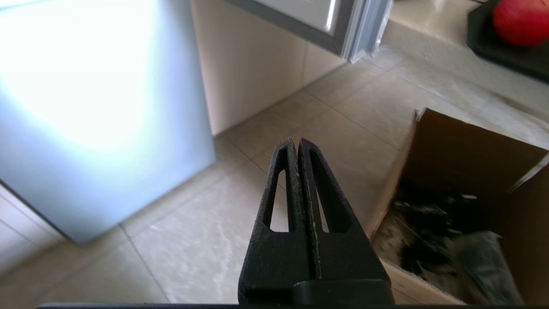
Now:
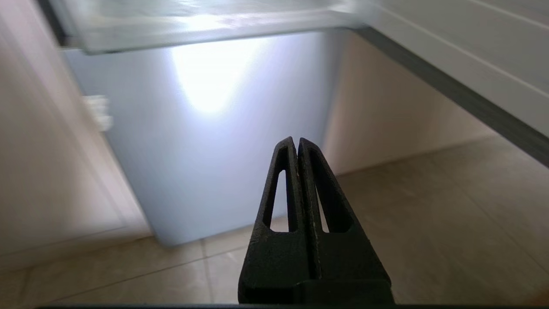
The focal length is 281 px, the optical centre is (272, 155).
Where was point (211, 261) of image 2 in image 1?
[136, 239]
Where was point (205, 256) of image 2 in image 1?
[128, 237]
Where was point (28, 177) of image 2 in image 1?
out of view
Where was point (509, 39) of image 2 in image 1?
out of view
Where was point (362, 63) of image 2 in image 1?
[215, 16]
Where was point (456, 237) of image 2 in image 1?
[337, 147]
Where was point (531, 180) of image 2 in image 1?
[381, 88]
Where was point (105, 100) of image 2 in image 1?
out of view
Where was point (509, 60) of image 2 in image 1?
out of view
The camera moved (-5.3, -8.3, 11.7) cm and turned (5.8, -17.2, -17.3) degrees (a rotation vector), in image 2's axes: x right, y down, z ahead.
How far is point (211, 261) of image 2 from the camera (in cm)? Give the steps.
Match in image 1: (136, 239)
Lens distortion: small
Without the rotation = (136, 239) rotated by (-5.8, 17.2, 17.3) degrees = (205, 231)
Parallax in y = 231 − 261 = -30 px
Pixels from centre = 231 − 155 = 76 px
Depth = (focal length × move down − pixels from centre × move ahead) ÷ parallax = (281 × (-8.3) − 76 × 11.7) ÷ (-30) = (-2332.3 − 889.2) ÷ (-30) = -3221.5 ÷ (-30) = 107.4 cm
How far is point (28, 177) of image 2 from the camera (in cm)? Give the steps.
Match in image 1: out of view, so can't triangulate
Estimated depth ≈ 78.0 cm
